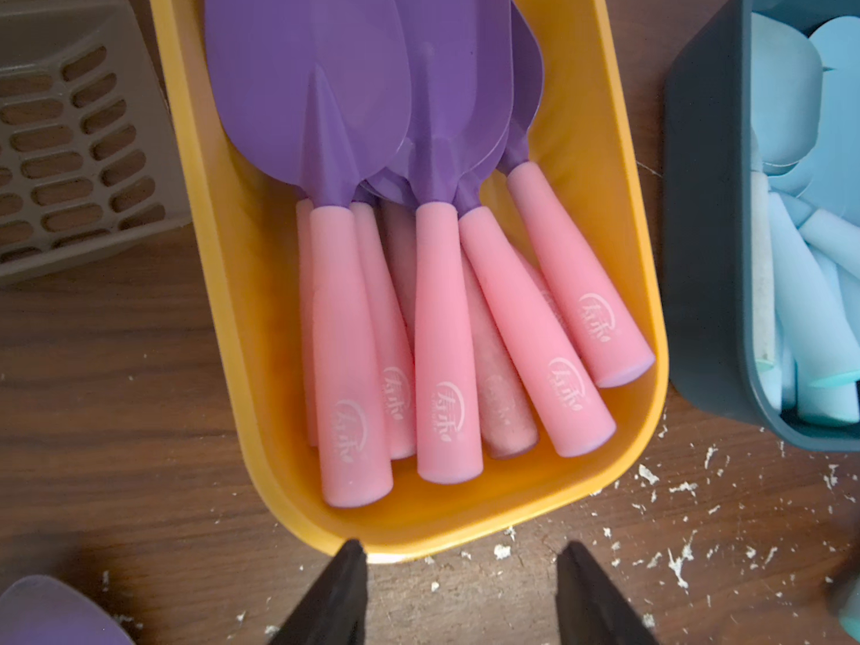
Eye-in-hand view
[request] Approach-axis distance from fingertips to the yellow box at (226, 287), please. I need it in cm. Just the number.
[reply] 4.9
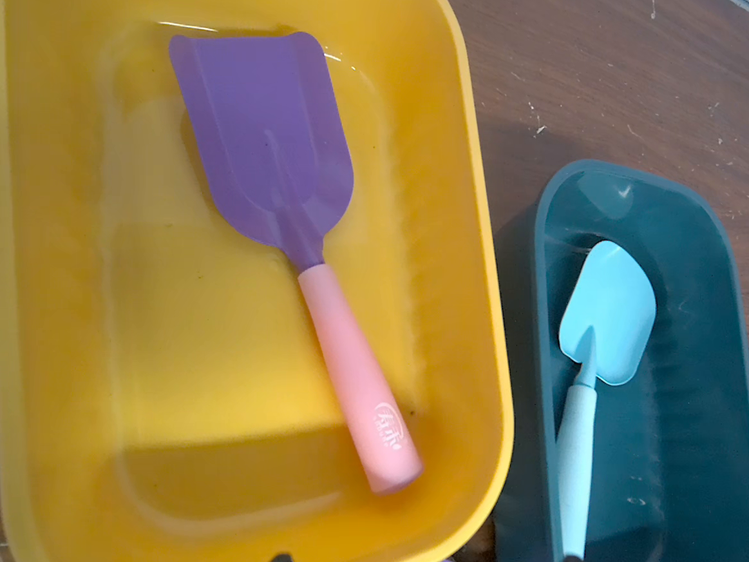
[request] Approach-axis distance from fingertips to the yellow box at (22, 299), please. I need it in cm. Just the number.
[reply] 4.6
